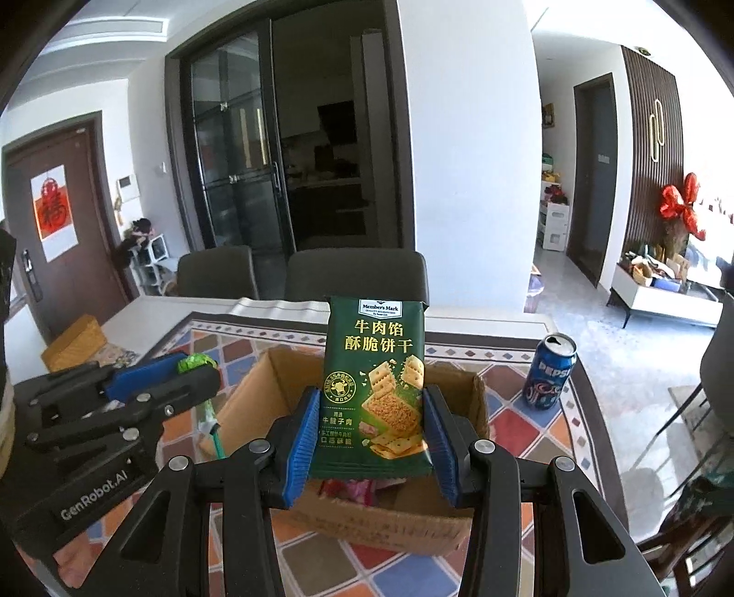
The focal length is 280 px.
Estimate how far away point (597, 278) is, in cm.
206.0
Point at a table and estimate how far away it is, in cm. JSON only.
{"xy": [504, 422], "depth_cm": 35.0}
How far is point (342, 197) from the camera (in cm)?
311.2
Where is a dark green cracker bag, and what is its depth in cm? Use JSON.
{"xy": [378, 381], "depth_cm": 11.3}
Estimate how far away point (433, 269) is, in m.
1.35
